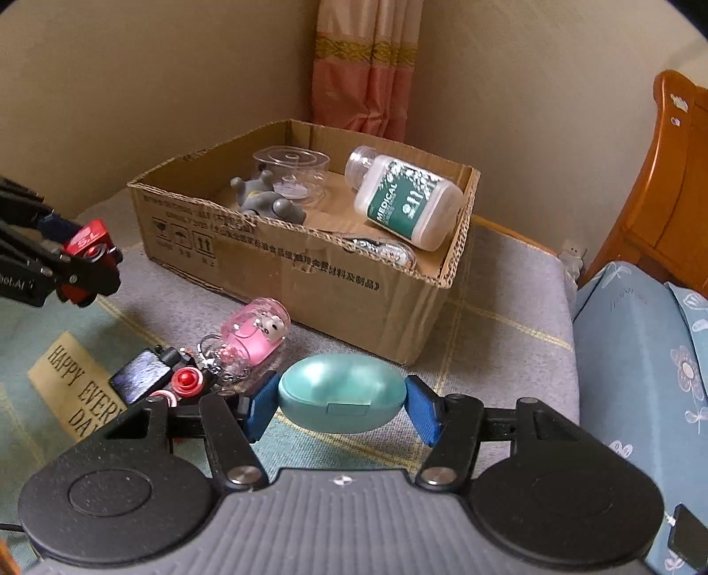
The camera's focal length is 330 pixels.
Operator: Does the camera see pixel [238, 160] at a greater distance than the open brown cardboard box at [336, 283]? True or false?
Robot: True
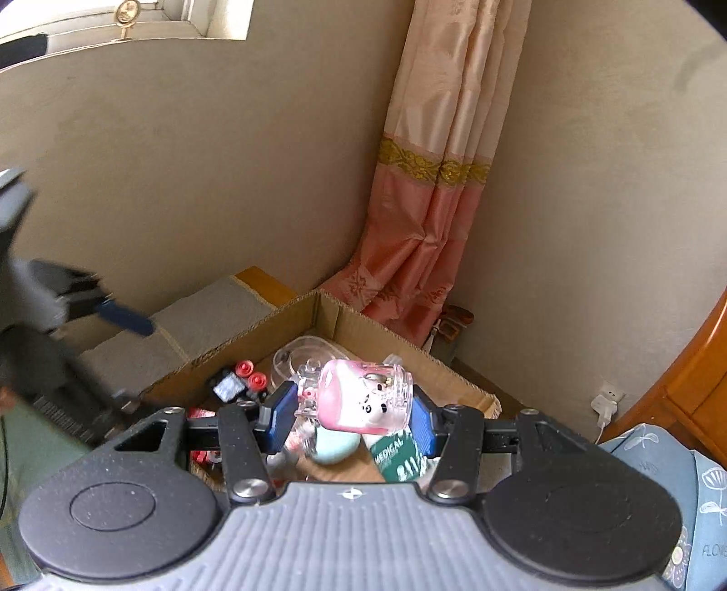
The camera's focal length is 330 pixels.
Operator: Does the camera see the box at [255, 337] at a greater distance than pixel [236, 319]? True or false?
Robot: False
